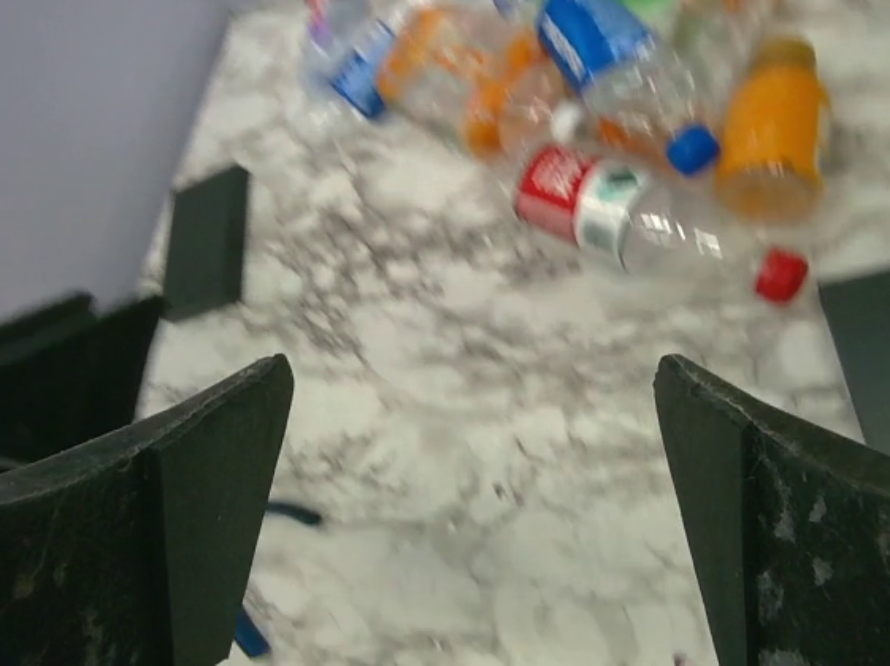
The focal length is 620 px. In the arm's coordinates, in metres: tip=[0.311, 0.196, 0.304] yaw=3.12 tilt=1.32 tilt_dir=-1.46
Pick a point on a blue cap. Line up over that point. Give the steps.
Blue cap: pixel (692, 149)
Where the gripper would land: (701, 489)
Offset right in the image ≈ 0.036 m
Offset up in the image ≈ 0.192 m
Image right, in the arm's axes = (cos(yaw), sin(yaw)) = (cos(3.12), sin(3.12)) = (-1.000, 0.022)
Image up, in the arm's axes = (-sin(yaw), cos(yaw)) = (-0.022, -1.000)
Move = offset right × image right + offset up × image up = 0.036 × (-1.000, 0.022) + 0.192 × (-0.022, -1.000) = (-0.040, -0.191) m
New position = tip + move = (0.311, 0.196) + (-0.040, -0.191) = (0.271, 0.005) m
Length of the move = √((-0.040)² + (-0.191)²) = 0.195 m
Lined up before the move (within 0.02 m)? 0.195 ≥ 0.02, so no
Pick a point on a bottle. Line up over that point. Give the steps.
Bottle: pixel (767, 175)
Where the gripper would land: (701, 489)
Offset right in the image ≈ 0.073 m
Offset up in the image ≈ 0.168 m
Image right, in the arm's axes = (cos(yaw), sin(yaw)) = (cos(3.12), sin(3.12)) = (-1.000, 0.022)
Image up, in the arm's axes = (-sin(yaw), cos(yaw)) = (-0.022, -1.000)
Move = offset right × image right + offset up × image up = 0.073 × (-1.000, 0.022) + 0.168 × (-0.022, -1.000) = (-0.077, -0.166) m
New position = tip + move = (0.311, 0.196) + (-0.077, -0.166) = (0.234, 0.030) m
Length of the move = √((-0.077)² + (-0.166)²) = 0.183 m
Lined up before the move (within 0.02 m)? 0.183 ≥ 0.02, so no
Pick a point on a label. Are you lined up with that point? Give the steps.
Label: pixel (590, 32)
Where the gripper would land: (701, 489)
Offset right in the image ≈ -0.014 m
Offset up in the image ≈ 0.293 m
Image right, in the arm's axes = (cos(yaw), sin(yaw)) = (cos(3.12), sin(3.12)) = (-1.000, 0.022)
Image up, in the arm's axes = (-sin(yaw), cos(yaw)) = (-0.022, -1.000)
Move = offset right × image right + offset up × image up = -0.014 × (-1.000, 0.022) + 0.293 × (-0.022, -1.000) = (0.008, -0.293) m
New position = tip + move = (0.311, 0.196) + (0.008, -0.293) = (0.319, -0.097) m
Length of the move = √(0.008² + (-0.293)²) = 0.293 m
Lined up (within 0.02 m)? 0.293 ≥ 0.02, so no
